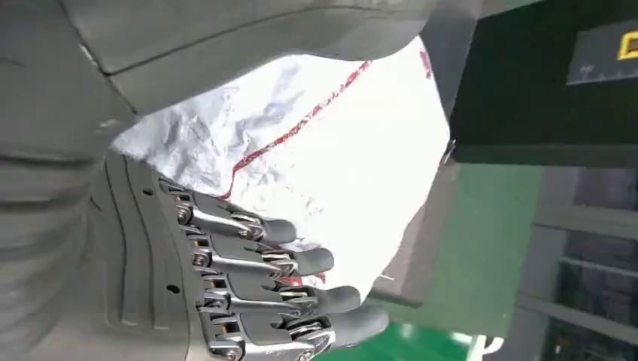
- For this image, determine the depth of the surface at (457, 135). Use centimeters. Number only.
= 31.1
